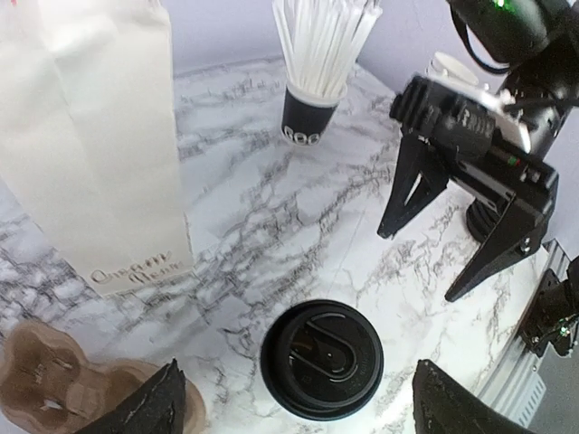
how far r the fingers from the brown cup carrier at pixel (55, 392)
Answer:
290 millimeters
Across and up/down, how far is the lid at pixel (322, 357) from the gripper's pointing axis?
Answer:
right 16 millimeters; down 69 millimeters
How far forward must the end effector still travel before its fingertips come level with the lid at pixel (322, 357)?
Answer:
69 millimeters
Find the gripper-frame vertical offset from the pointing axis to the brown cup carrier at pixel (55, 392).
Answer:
down 153 millimeters
